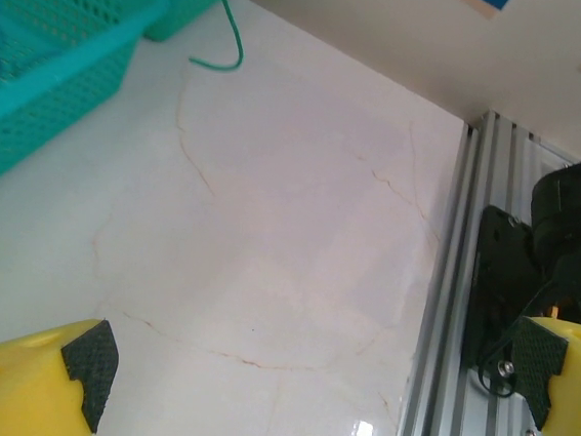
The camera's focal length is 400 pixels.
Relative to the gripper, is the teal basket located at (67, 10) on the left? Yes
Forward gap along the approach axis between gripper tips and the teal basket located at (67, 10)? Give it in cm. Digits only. 33.5
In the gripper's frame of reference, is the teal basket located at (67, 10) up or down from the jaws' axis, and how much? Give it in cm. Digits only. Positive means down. -6.1
